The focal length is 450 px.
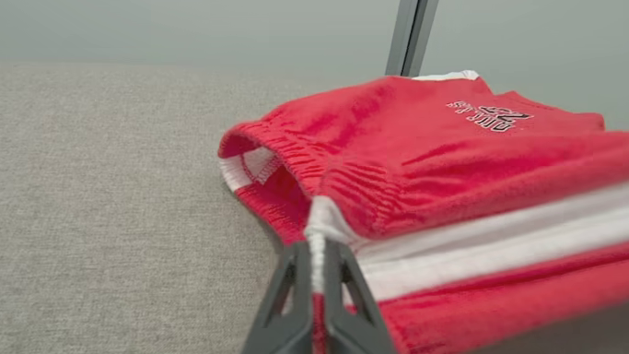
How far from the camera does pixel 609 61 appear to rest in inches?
29.43

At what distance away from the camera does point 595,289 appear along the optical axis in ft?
0.445

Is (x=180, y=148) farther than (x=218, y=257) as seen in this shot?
Yes

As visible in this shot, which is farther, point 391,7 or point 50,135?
point 391,7

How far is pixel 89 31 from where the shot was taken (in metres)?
0.601

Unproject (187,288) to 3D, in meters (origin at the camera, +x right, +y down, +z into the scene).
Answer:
(-0.056, 0.049, 0.199)

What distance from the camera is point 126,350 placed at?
173 millimetres

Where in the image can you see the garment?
[475,194]

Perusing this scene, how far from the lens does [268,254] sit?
217 mm

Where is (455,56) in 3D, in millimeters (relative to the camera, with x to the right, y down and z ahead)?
(222, -190, 722)

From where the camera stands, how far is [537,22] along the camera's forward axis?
694mm

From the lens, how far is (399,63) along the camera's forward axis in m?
0.708

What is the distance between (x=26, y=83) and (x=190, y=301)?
0.277 metres

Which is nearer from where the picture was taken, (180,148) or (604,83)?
(180,148)

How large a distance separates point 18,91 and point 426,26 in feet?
1.768

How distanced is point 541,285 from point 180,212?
0.566ft

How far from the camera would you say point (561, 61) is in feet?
2.421
